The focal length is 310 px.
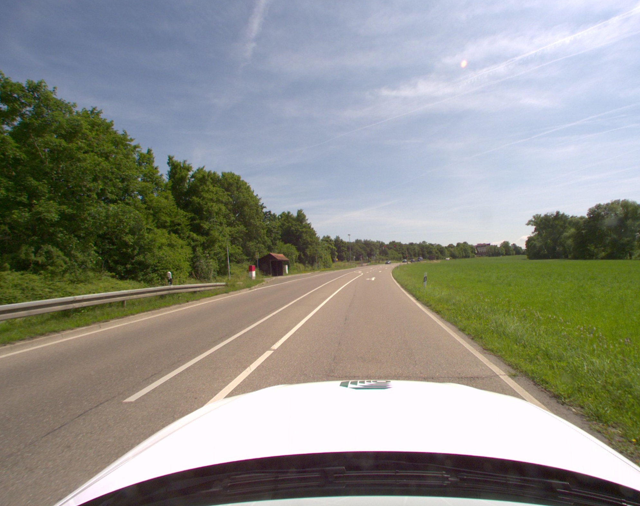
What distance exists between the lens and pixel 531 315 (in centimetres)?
667

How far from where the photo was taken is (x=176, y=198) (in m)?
30.3

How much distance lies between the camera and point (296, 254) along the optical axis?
54196 mm

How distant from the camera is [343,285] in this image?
20964 mm

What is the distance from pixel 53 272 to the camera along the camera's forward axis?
45.4ft

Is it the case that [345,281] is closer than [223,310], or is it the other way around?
[223,310]

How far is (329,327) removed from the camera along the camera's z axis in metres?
7.29

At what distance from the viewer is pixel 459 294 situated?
11158mm

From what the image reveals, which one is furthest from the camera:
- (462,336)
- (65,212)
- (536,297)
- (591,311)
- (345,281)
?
(345,281)

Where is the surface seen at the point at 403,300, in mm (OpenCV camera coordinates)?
(3309, 1839, 11841)

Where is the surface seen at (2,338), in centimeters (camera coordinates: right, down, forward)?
(-600, 163, 680)

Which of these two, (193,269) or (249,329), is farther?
(193,269)

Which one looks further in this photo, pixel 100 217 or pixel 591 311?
pixel 100 217

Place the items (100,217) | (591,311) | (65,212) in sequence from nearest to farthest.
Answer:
(591,311) < (65,212) < (100,217)

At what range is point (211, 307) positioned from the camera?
11876 mm

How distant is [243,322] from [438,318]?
203 inches

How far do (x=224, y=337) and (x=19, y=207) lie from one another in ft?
38.3

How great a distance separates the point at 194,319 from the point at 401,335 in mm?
6106

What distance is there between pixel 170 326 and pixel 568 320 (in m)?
9.18

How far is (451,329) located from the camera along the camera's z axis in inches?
254

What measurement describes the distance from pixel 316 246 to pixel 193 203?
39727 mm

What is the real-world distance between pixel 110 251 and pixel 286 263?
31.4m

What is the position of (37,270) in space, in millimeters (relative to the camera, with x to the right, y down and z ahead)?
(-10896, 694, 13800)
